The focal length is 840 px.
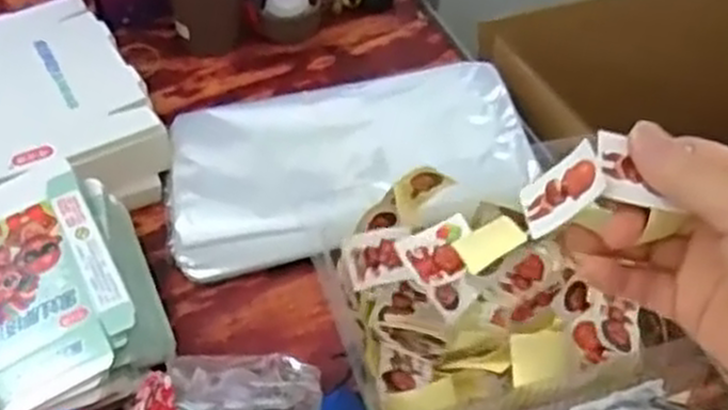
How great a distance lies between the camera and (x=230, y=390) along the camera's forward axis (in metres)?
0.44

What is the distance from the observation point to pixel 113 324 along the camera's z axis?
0.46 metres

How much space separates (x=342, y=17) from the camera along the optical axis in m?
0.74

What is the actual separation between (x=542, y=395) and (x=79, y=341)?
252 mm

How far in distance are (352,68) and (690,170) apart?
389mm

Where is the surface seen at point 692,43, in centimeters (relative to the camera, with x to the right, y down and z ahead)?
(30.0, -14.9, 79.8)

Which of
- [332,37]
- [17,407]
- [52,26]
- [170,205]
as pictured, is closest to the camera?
[17,407]

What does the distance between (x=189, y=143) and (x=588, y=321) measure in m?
0.29

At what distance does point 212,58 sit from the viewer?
0.70m

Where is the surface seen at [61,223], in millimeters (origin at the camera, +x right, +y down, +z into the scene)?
(-178, 11, 486)

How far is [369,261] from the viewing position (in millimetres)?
459

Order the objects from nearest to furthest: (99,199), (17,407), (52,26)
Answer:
(17,407), (99,199), (52,26)

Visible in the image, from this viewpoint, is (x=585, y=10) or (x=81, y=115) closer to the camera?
(x=81, y=115)

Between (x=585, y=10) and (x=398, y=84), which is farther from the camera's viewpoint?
(x=585, y=10)

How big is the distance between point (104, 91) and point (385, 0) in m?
0.28

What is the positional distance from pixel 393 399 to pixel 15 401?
202 millimetres

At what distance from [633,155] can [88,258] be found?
29.6 cm

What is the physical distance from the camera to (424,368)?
1.523 ft

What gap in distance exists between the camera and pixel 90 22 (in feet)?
2.10

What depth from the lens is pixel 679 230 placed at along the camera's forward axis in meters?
0.38

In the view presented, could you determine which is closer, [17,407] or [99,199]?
[17,407]

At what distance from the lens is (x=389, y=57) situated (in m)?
0.71

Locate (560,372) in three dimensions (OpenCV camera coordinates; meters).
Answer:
(0.108, 0.092, 0.479)
